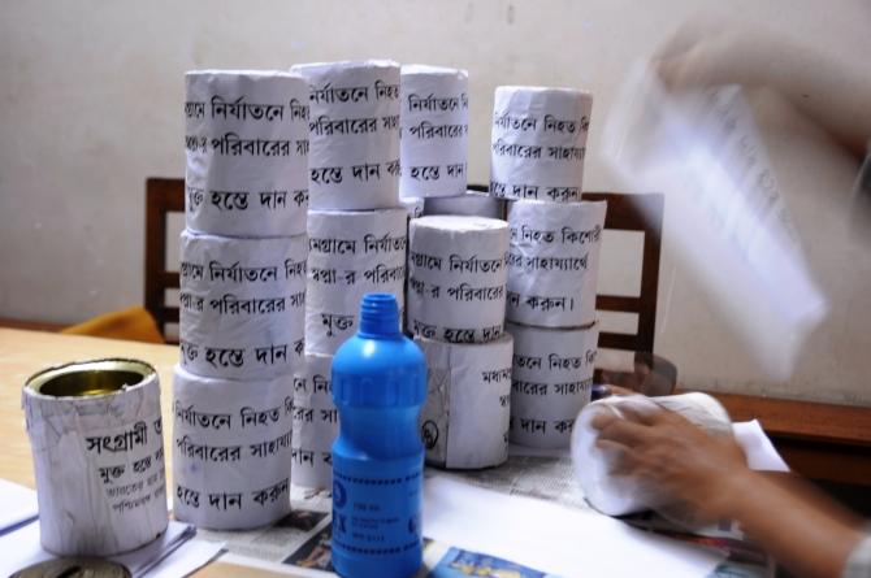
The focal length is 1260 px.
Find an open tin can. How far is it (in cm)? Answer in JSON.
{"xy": [98, 455], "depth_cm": 89.9}
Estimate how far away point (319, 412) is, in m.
1.048
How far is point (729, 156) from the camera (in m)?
1.053
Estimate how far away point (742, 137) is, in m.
1.060
